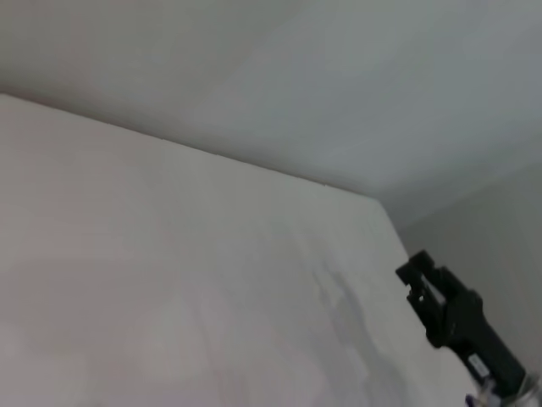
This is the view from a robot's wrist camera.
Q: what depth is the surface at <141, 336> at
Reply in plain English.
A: From the viewpoint of this photo, the surface at <141, 336> is 0.331 m away.
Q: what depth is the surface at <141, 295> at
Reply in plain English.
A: From the viewpoint of this photo, the surface at <141, 295> is 0.348 m away.
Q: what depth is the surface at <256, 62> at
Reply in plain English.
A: From the viewpoint of this photo, the surface at <256, 62> is 0.431 m away.
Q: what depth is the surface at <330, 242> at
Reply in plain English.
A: From the viewpoint of this photo, the surface at <330, 242> is 0.625 m away.
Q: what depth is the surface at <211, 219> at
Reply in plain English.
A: From the viewpoint of this photo, the surface at <211, 219> is 0.459 m away.
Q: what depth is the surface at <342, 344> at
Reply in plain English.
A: From the viewpoint of this photo, the surface at <342, 344> is 0.516 m away.
